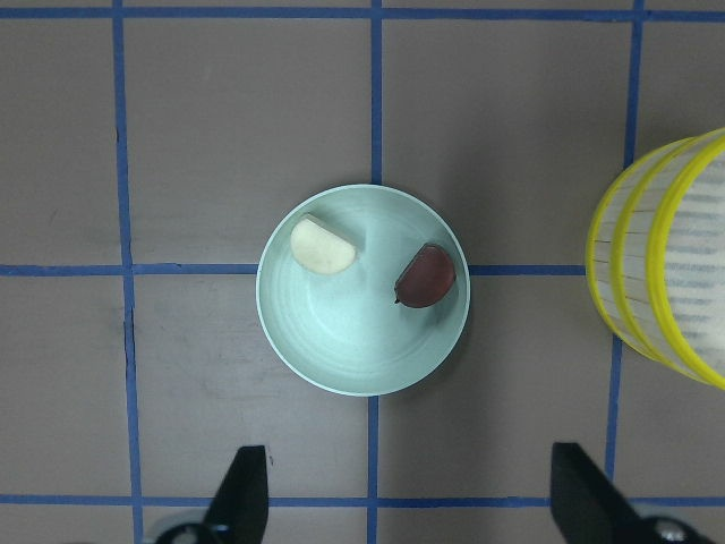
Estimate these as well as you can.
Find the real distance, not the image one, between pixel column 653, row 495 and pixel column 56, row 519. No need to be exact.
617 millimetres.
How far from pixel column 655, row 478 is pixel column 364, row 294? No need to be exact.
354 millimetres.
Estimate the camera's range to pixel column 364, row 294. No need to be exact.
514 millimetres.
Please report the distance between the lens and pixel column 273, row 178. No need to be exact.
505 millimetres.
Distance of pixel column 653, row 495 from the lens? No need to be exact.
537 millimetres.
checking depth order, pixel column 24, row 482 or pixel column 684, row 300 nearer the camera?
Pixel column 684, row 300.
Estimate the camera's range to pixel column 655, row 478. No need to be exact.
535 millimetres.
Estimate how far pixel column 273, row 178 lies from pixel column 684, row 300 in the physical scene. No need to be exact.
375 millimetres.
